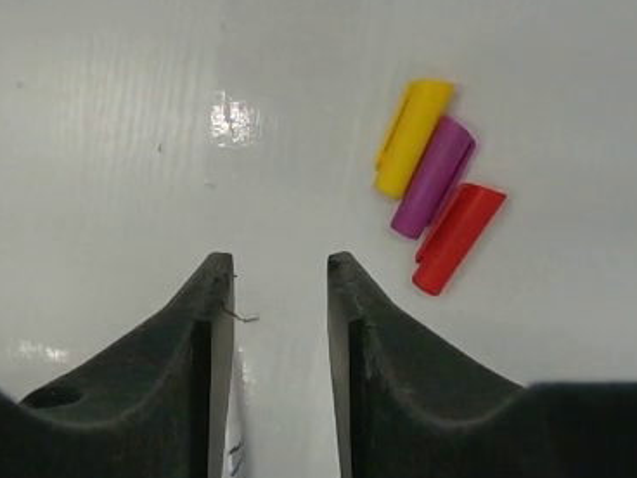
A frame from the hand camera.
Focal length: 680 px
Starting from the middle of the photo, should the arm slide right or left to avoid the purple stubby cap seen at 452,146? Left
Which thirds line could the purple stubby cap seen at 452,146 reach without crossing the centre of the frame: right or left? Right
